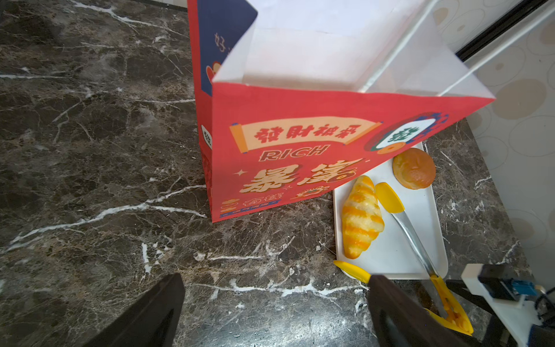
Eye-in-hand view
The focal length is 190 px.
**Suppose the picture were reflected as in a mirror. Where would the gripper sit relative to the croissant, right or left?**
Right.

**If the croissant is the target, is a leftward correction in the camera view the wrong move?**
Yes.

